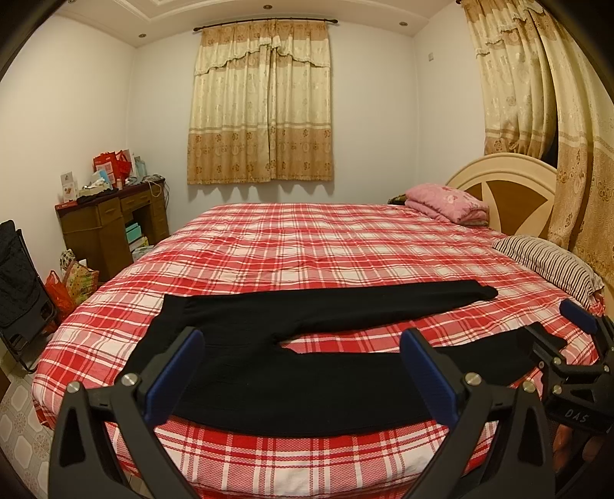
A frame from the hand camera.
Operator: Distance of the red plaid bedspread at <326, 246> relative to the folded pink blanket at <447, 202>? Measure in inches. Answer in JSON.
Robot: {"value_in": 37.4}
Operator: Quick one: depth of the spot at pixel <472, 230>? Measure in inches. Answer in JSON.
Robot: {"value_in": 41.4}
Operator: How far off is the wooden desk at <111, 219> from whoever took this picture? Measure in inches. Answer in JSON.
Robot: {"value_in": 53.0}
